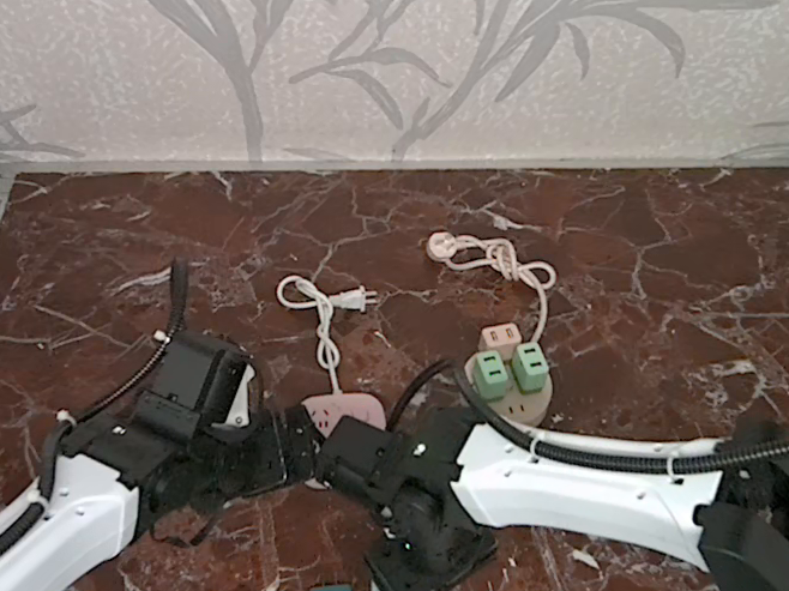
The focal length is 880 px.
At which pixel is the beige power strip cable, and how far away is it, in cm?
(456, 249), 112.6 cm
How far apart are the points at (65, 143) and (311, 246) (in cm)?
39.4
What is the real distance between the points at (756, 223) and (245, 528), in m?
0.770
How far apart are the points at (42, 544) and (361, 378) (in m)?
0.544
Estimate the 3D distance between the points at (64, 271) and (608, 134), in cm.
76.5
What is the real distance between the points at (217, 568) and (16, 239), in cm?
53.8
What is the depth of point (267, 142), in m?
1.251
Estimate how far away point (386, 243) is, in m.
1.160
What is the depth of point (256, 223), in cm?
117.7
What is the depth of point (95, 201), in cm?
121.1
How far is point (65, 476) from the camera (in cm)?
57.3
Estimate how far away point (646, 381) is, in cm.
102.6
